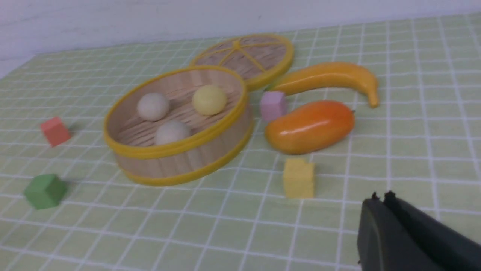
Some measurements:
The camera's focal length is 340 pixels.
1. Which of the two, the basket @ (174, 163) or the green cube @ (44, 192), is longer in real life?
the basket
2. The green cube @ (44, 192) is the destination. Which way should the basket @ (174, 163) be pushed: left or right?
left
